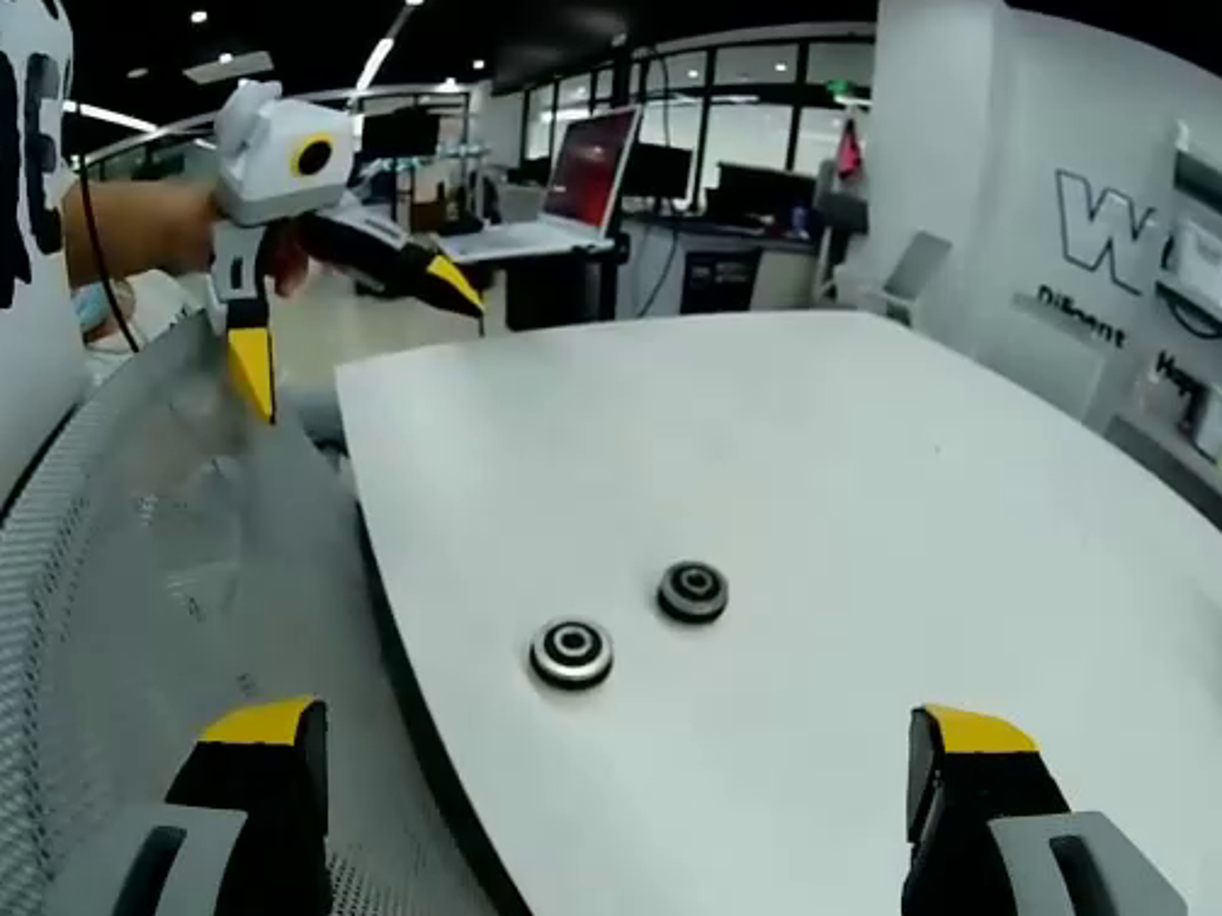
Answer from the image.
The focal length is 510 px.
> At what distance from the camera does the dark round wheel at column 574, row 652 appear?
252 mm
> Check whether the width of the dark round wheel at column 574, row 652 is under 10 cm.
yes
